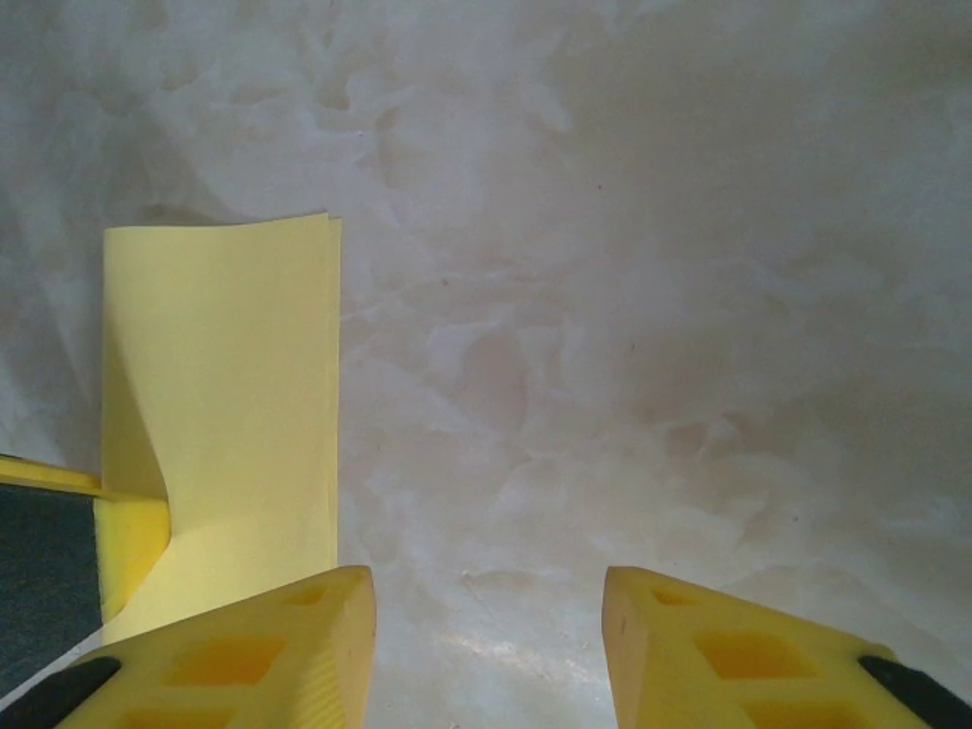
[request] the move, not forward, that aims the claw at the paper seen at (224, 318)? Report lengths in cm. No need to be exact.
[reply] left: 9, up: 0
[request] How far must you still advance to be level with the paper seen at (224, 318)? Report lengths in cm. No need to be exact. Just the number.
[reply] 12
